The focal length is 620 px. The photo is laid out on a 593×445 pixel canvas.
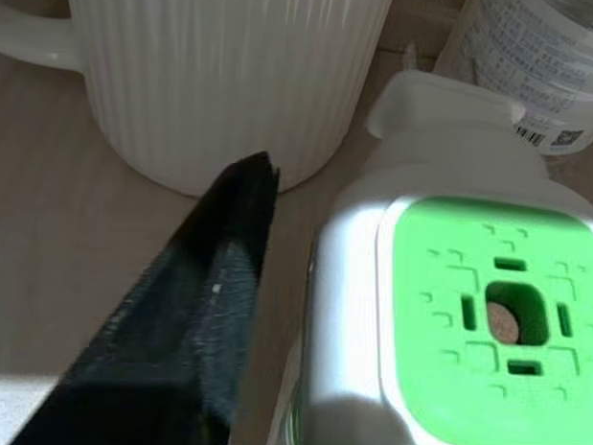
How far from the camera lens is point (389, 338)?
0.256 ft

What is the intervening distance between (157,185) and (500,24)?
0.12 metres

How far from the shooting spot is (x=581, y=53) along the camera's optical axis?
176 millimetres

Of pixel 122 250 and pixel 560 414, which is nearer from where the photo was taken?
pixel 560 414

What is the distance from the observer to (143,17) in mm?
161

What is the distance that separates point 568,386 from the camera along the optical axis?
0.249ft

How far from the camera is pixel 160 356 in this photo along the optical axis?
3.03 inches

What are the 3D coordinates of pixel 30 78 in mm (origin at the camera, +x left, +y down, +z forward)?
(93, -52, 236)

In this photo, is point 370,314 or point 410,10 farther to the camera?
point 410,10

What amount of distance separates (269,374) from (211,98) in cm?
8.3

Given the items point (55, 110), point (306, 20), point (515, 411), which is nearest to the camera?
point (515, 411)

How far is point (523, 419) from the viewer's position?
7.4cm

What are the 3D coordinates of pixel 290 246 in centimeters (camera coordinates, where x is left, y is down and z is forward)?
(0.1, 0.8, 21.5)

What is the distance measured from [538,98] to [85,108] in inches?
6.22

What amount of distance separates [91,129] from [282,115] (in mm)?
77

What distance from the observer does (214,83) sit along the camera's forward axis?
17.2 cm

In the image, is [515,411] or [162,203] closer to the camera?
[515,411]

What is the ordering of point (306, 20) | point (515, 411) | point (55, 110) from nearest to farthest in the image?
point (515, 411) < point (306, 20) < point (55, 110)

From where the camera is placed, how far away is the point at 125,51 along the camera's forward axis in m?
0.17

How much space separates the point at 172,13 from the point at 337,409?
115 millimetres

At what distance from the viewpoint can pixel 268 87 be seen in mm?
175

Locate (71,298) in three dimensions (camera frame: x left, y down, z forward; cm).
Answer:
(6.4, 2.2, 19.3)

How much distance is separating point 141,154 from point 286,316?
0.07m
